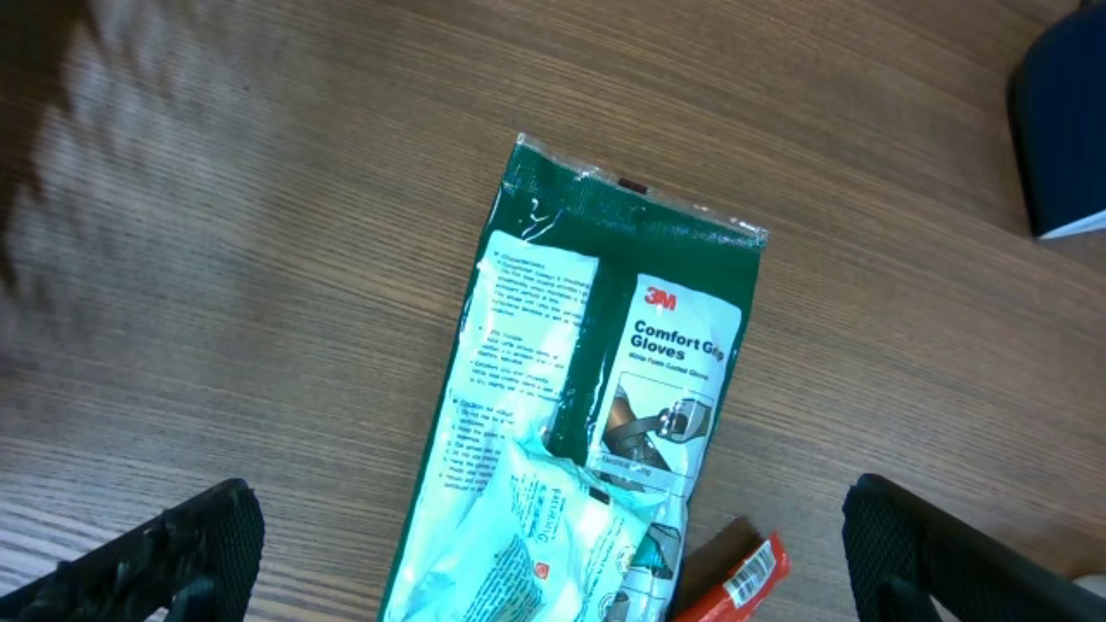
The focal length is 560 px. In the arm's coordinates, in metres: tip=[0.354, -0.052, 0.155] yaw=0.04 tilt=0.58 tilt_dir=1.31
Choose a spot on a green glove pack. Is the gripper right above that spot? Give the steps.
Green glove pack: pixel (603, 374)
Going straight down, the gripper lands at: (486, 422)
Error right in the image ≈ 0.052 m
Error up in the image ≈ 0.021 m
Image right, in the arm's axes = (cos(yaw), sin(yaw)) = (cos(0.04), sin(0.04)) = (0.999, 0.040)
Image up, in the arm's axes = (-sin(yaw), cos(yaw)) = (-0.040, 0.999)
Move = error right × image right + error up × image up = 0.052 × (0.999, 0.040) + 0.021 × (-0.040, 0.999) = (0.051, 0.023) m
Target = tip + move = (0.354, -0.052) + (0.051, 0.023) = (0.405, -0.029) m
Length of the move = √(0.051² + 0.023²) = 0.056 m
Lined up (within 0.02 m)? 0.056 ≥ 0.02, so no
